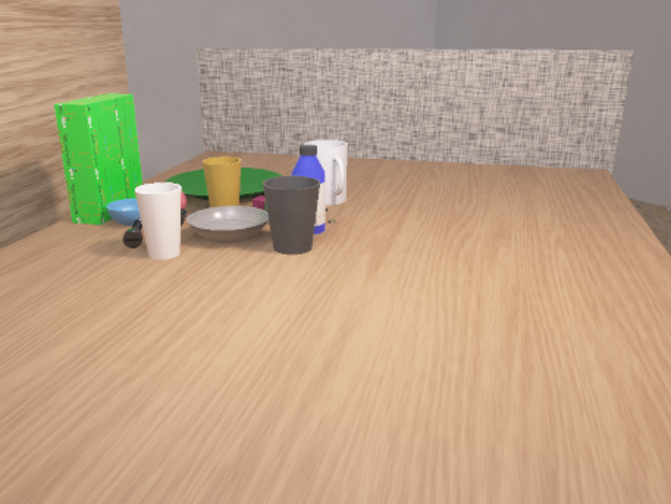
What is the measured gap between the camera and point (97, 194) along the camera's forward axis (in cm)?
108.7

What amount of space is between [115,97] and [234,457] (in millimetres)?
820

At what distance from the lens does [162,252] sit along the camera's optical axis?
37.08 inches

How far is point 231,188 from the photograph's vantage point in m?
1.112

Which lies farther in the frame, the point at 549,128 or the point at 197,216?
the point at 549,128

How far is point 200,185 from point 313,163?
0.412 metres

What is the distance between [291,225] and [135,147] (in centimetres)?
44.2

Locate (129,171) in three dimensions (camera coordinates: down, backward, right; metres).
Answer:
(-0.155, -1.191, -0.394)

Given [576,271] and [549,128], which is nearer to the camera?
[576,271]

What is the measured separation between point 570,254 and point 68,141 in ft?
2.766

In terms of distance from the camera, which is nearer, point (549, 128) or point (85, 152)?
point (85, 152)

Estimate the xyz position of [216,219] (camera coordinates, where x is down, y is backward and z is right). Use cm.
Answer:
(-5.6, -108.3, -20.7)

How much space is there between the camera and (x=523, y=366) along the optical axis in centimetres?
66.4

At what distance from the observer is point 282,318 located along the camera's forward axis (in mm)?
764

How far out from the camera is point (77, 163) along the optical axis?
1.073m

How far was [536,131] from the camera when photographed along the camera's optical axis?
5.020 ft

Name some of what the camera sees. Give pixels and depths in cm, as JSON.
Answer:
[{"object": "bowl", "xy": [228, 221], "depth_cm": 108.8}, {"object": "cup", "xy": [291, 212], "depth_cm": 93.8}]

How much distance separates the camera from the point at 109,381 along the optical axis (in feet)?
2.046
